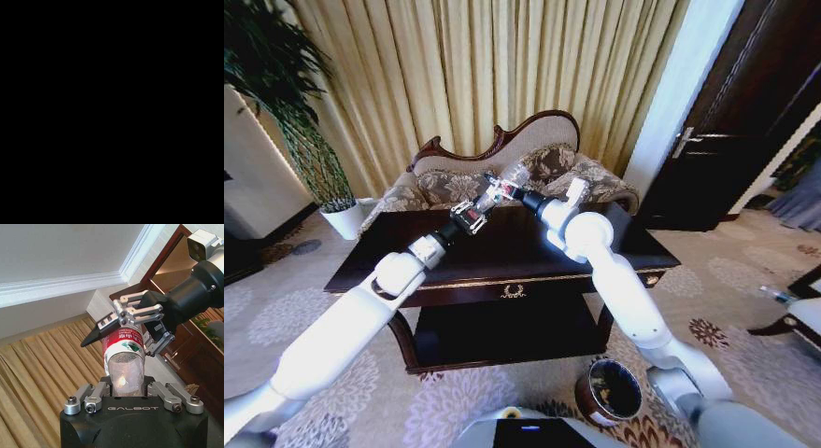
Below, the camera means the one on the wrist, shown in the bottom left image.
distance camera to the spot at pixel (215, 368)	2.25 meters.
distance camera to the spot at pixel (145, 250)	2.75 meters.
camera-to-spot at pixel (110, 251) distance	2.51 meters.
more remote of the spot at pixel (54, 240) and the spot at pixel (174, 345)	The spot at pixel (174, 345).
